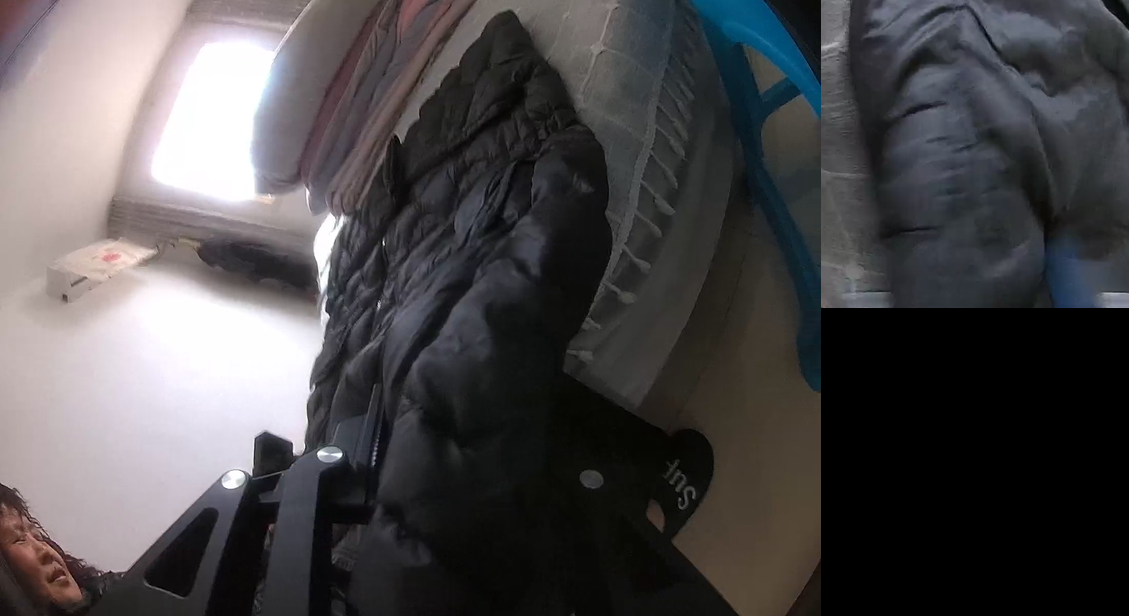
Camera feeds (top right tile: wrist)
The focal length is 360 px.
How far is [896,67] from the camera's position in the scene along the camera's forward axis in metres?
0.115

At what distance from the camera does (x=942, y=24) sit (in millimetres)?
115

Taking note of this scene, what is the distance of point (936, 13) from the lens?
0.379 feet

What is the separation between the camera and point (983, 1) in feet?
0.412

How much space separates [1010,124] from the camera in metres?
0.109

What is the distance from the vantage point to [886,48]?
117mm

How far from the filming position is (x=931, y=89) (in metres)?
0.114

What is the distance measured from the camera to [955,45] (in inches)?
4.57

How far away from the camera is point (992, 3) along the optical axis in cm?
12.6
